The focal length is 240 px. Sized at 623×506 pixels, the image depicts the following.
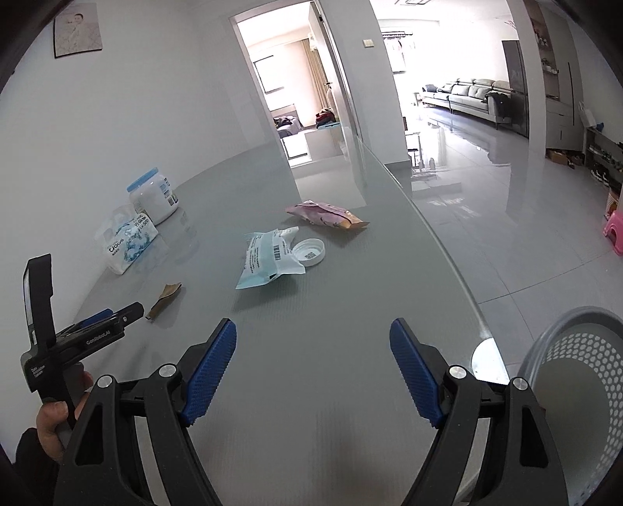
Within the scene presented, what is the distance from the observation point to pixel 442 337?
17.2 cm

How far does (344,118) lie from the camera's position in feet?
7.718

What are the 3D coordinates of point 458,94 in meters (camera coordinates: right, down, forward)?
(3.313, -3.883, 3.621)

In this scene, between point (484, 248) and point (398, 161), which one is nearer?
point (484, 248)

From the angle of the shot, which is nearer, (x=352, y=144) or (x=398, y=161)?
(x=352, y=144)

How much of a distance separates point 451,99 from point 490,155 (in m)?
2.999

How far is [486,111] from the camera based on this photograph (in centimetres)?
271.6

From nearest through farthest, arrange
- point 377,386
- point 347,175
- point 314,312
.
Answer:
point 377,386, point 314,312, point 347,175

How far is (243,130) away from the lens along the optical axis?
191.0 centimetres

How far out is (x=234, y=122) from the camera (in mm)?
1879

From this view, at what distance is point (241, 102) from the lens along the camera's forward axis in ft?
5.666

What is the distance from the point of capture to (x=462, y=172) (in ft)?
6.085

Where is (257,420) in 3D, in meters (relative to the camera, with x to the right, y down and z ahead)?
(-0.045, 0.126, 0.162)

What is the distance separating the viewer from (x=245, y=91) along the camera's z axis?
1.665m

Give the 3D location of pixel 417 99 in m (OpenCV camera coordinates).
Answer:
(2.783, -4.420, 4.761)

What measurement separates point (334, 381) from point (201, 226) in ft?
1.472

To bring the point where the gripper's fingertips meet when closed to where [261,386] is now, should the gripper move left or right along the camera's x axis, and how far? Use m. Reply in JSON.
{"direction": "left", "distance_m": 0.046}

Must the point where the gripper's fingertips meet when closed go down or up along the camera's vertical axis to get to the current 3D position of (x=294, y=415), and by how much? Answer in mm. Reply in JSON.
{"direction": "down", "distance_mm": 80}

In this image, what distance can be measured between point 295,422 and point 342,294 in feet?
0.428

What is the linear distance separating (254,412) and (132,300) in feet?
1.139

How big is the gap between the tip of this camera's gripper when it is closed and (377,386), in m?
0.079

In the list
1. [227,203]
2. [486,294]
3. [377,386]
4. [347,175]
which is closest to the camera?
[377,386]

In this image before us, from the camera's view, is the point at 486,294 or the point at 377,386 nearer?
the point at 377,386

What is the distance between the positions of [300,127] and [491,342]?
190.70 inches

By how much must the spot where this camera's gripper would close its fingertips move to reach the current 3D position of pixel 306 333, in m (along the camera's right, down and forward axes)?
(-0.007, 0.026, 0.086)

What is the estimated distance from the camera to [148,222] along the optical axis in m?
0.517

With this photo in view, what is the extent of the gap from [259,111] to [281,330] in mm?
2219
